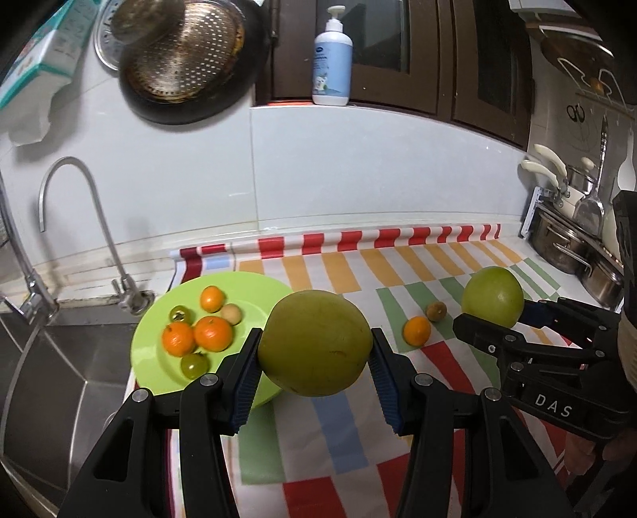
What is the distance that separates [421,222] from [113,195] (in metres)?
0.577

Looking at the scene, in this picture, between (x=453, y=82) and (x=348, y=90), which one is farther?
(x=453, y=82)

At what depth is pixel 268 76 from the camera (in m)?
0.308

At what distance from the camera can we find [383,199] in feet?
1.367

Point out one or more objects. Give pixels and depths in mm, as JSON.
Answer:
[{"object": "striped cloth", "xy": [339, 430], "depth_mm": 185}, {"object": "green plate", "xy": [255, 291], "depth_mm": 322}, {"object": "big yellow-green fruit", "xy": [315, 343], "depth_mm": 87}, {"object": "loose tangerine", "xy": [417, 330], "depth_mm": 254}, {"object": "pale round fruit", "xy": [231, 314], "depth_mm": 271}, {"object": "brownish little fruit", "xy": [436, 311], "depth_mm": 283}]

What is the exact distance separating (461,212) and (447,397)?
1.731 feet

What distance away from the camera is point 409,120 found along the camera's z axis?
335 millimetres

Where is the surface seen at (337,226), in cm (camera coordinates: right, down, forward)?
(3.8, -7.8, 41.9)

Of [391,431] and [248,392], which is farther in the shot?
[391,431]

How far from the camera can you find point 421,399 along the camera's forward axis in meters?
0.065

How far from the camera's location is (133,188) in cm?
30.2

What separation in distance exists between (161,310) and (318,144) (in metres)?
0.328

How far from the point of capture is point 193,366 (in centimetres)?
20.5

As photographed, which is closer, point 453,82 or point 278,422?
point 278,422

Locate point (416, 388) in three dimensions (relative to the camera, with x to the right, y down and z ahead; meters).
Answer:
(0.032, 0.037, 0.067)

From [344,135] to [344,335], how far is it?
1.124 feet

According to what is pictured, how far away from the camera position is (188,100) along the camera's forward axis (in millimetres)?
228

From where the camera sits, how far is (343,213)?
1.371 ft
